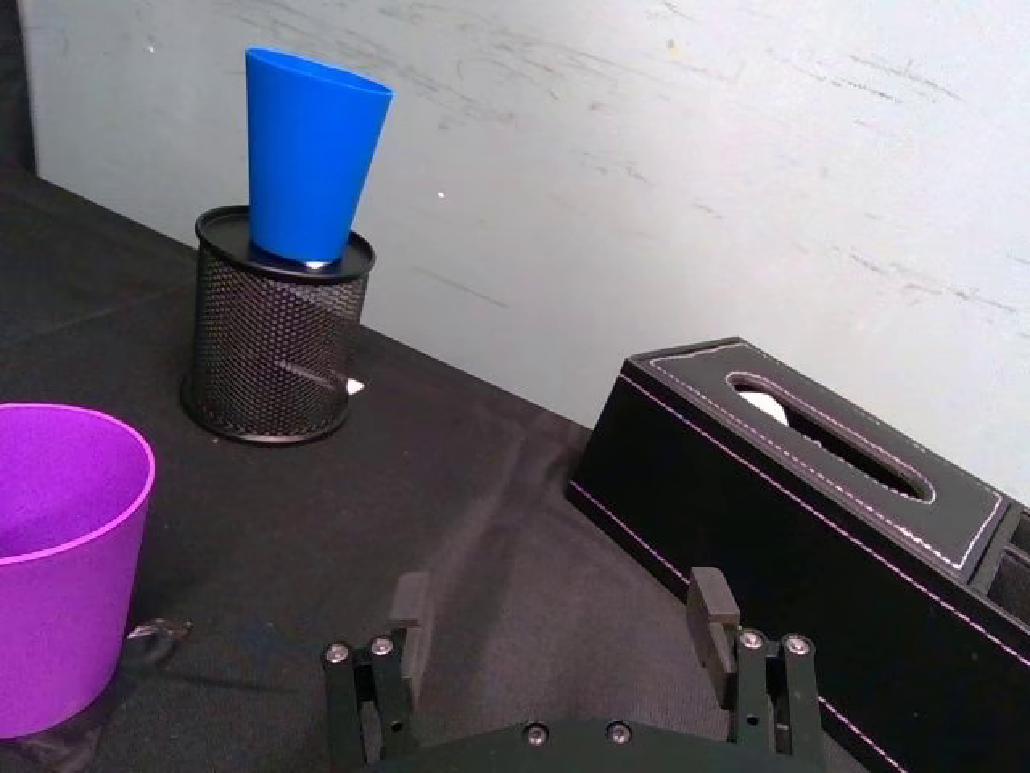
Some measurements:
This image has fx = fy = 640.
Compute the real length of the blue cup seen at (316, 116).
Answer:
9.4 cm
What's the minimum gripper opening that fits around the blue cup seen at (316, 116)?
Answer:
5.2 cm
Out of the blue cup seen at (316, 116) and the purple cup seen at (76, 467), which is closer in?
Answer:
The purple cup
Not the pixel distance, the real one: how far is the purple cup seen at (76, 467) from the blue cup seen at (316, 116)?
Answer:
16.1 cm
